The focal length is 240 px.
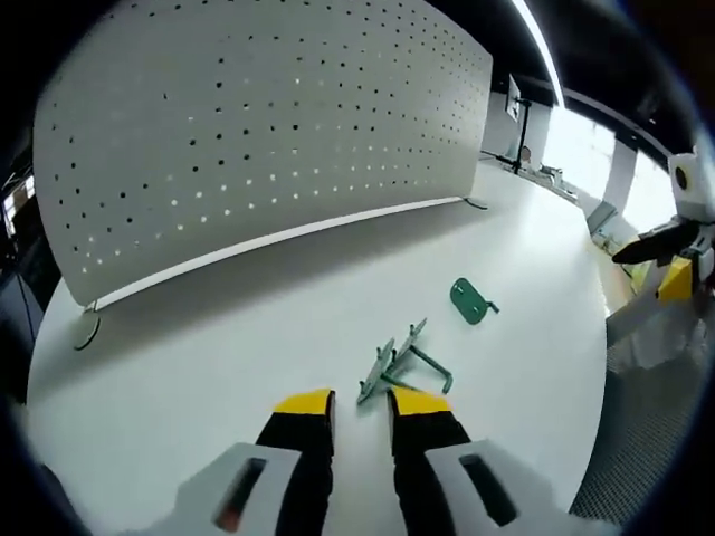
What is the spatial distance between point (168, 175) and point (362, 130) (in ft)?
0.714

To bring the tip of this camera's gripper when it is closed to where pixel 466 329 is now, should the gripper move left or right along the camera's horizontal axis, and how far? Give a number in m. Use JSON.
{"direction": "right", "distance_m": 0.090}

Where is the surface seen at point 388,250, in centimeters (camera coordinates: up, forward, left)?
(3.1, 26.2, -3.3)

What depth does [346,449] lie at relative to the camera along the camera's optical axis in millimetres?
101

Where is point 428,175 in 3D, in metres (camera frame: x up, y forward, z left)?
(0.174, 0.361, -0.117)

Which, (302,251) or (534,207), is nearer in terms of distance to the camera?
(302,251)

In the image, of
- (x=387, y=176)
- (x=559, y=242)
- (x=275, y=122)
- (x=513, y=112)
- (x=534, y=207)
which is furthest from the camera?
(x=513, y=112)

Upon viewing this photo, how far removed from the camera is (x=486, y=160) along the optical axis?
166.1cm

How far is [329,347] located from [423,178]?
1.053 ft

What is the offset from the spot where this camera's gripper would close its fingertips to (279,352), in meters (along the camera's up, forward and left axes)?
(0.001, 0.023, 0.051)

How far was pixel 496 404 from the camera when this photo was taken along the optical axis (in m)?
0.122

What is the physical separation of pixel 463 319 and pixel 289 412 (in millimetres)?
156

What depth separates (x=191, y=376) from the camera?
11.8 cm

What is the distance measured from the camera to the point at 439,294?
20.9 centimetres

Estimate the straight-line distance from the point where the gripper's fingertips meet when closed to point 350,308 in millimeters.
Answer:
67

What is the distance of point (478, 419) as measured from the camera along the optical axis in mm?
115

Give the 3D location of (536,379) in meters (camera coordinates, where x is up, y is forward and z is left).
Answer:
(-0.079, 0.135, -0.141)

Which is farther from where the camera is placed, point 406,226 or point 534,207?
point 534,207

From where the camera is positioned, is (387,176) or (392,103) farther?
(387,176)

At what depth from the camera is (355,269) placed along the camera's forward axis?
227 mm

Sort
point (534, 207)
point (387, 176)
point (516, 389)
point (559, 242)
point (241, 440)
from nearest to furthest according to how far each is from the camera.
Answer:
point (241, 440), point (516, 389), point (387, 176), point (559, 242), point (534, 207)

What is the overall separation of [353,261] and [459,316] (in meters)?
0.115

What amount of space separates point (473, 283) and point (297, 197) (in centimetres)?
21.1

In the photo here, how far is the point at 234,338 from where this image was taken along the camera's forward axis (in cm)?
14.9

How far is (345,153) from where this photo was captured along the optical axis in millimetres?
249

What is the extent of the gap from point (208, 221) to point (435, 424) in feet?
0.788

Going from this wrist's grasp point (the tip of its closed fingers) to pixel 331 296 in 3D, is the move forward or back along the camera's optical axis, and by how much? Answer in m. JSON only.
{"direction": "forward", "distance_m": 0.071}
